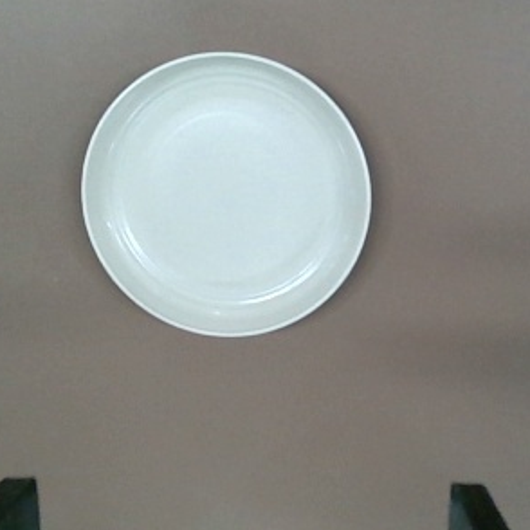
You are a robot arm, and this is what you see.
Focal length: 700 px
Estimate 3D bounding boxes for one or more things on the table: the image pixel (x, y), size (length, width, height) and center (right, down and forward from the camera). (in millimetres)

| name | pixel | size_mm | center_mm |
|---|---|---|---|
| white plate | [226, 193] | [194, 194, 19] | [-27, -46, 494] |

